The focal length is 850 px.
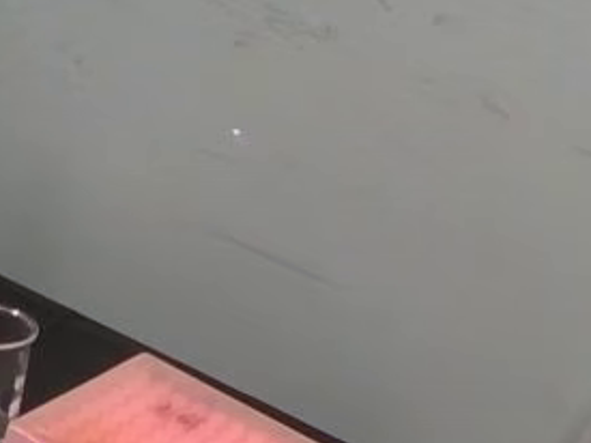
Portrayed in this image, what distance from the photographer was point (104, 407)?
0.306 metres

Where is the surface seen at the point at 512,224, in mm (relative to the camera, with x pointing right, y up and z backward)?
(164, -3, -635)

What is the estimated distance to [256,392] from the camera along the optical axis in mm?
752

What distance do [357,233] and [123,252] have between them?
223 mm

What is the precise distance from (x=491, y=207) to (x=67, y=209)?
1.250 feet

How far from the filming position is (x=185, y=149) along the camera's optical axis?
28.63 inches

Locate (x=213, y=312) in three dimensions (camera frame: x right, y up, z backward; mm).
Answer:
(-71, -82, -751)

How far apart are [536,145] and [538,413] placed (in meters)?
0.212

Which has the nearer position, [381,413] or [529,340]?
[529,340]

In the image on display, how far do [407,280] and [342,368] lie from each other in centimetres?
10.0

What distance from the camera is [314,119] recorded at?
680mm

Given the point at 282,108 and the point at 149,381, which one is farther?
the point at 282,108

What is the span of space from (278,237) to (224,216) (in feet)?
0.167

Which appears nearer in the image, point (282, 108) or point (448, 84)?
point (448, 84)

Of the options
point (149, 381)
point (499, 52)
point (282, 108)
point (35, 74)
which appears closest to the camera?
point (149, 381)

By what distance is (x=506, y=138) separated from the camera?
626 millimetres

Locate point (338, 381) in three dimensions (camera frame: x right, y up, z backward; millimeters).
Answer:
(37, -138, -718)

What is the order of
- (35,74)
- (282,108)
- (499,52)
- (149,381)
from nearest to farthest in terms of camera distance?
(149,381) < (499,52) < (282,108) < (35,74)

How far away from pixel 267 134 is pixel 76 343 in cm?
29.9

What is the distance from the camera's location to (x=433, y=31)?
2.075 feet

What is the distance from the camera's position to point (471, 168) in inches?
25.14

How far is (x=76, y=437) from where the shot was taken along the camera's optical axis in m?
0.286

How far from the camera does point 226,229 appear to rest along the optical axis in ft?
2.390
